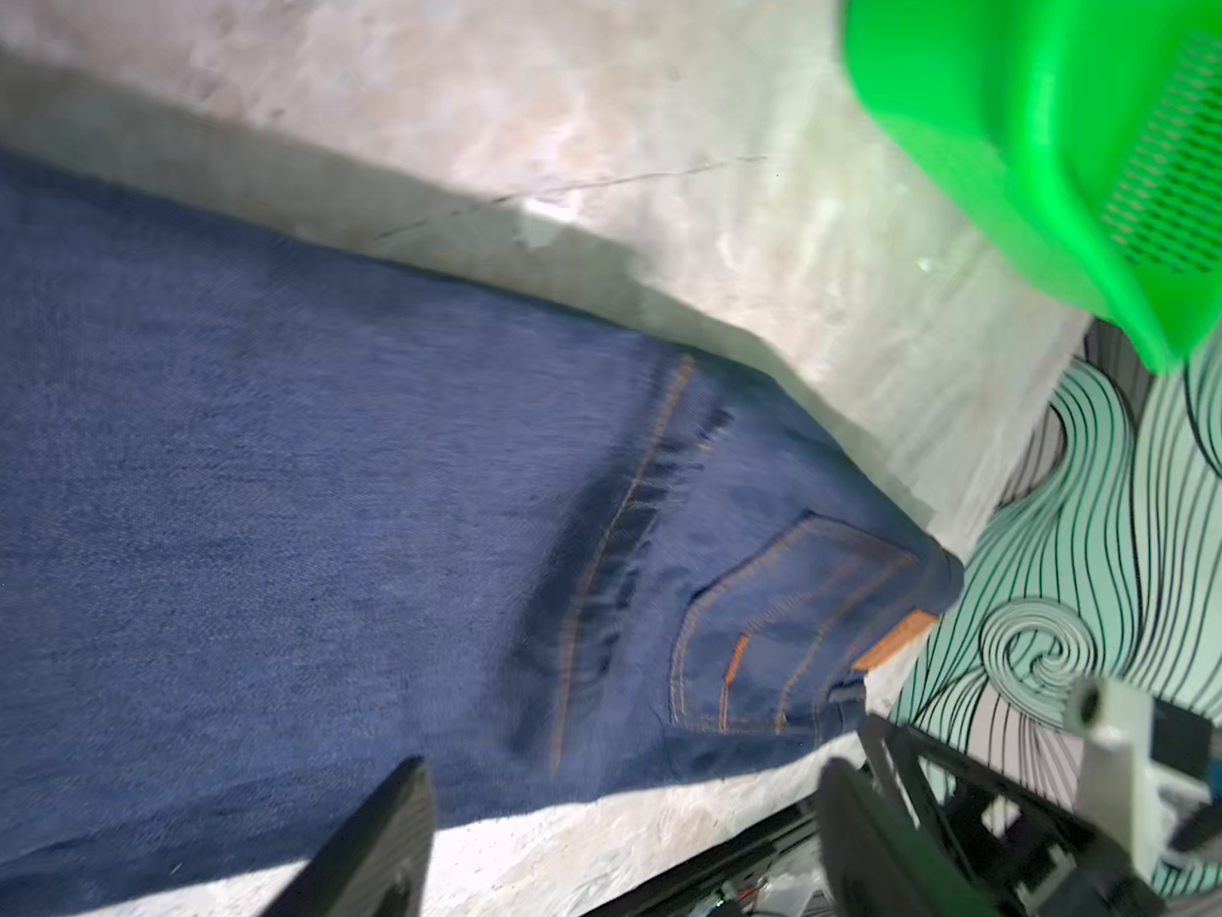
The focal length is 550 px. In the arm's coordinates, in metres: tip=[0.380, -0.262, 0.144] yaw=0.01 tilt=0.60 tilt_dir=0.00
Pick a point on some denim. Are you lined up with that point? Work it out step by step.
Denim: at (288, 512)
Going straight down, the gripper lands at: (416, 495)
Offset right in the picture ≈ -0.035 m
Offset up in the picture ≈ 0.004 m
Picture right, in the arm's axes = (cos(yaw), sin(yaw)) = (cos(0.01), sin(0.01)) = (1.000, 0.010)
Picture up, in the arm's axes = (-sin(yaw), cos(yaw)) = (-0.010, 1.000)
Move = offset right × picture right + offset up × picture up = -0.035 × (1.000, 0.010) + 0.004 × (-0.010, 1.000) = (-0.035, 0.004) m
Target = tip + move = (0.380, -0.262) + (-0.035, 0.004) = (0.345, -0.258) m
Length of the move = √((-0.035)² + 0.004²) = 0.035 m
Lined up (within 0.02 m)? 0.035 ≥ 0.02, so no
